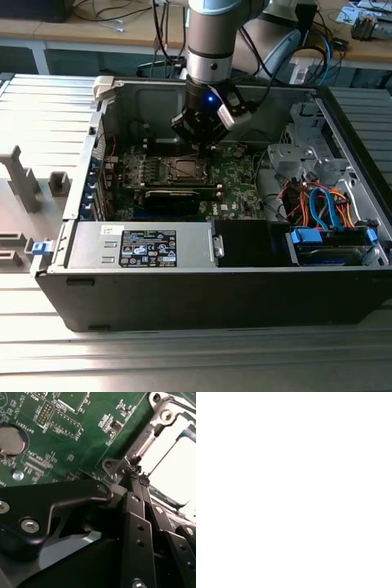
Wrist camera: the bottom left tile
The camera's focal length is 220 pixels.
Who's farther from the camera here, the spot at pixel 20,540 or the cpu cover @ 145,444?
cpu cover @ 145,444

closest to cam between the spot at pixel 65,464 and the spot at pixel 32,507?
spot at pixel 32,507

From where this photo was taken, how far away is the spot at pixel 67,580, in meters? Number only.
0.065

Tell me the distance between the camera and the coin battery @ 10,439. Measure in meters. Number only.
0.153

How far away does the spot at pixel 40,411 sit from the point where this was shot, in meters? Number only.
0.150

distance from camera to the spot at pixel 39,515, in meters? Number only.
0.080

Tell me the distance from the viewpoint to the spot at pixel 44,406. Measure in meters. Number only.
0.148

